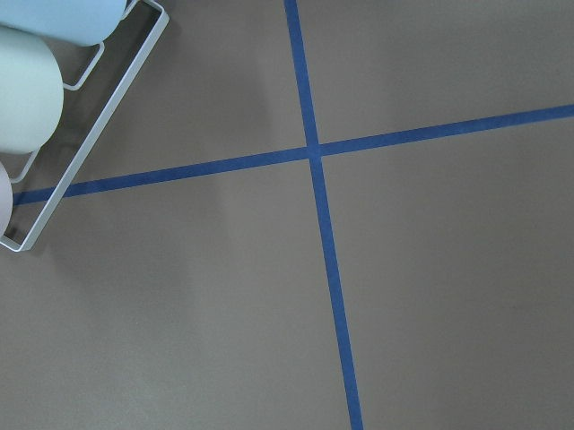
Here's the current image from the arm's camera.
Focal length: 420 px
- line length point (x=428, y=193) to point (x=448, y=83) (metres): 0.091
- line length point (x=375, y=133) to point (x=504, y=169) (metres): 0.109
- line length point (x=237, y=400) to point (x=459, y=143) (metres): 0.280
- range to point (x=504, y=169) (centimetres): 33.9
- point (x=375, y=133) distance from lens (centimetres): 33.9
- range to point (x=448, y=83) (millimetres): 337
